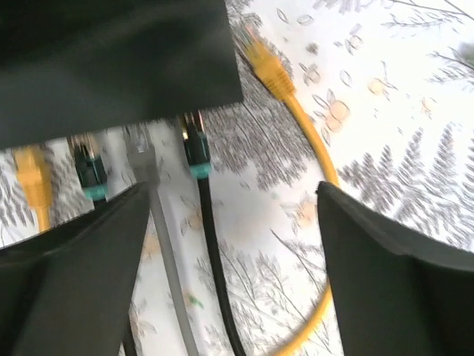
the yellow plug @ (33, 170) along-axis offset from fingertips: 2.3 centimetres
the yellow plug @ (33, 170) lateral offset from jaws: left 10.3 centimetres
